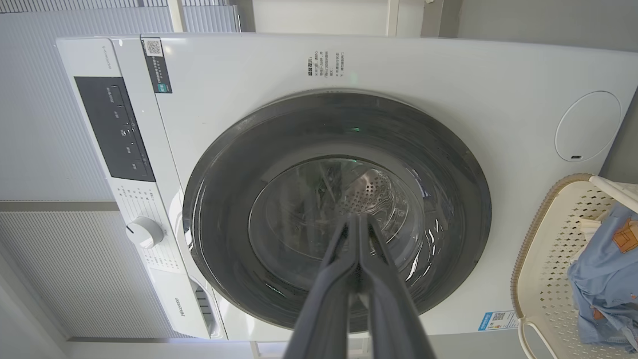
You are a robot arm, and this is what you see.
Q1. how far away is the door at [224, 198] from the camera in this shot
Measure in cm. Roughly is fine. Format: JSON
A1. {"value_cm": 40}

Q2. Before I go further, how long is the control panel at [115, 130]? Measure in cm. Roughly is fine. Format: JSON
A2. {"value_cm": 15}

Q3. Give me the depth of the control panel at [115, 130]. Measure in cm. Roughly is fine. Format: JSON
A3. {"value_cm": 39}

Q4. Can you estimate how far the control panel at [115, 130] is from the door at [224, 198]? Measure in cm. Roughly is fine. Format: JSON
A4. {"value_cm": 18}

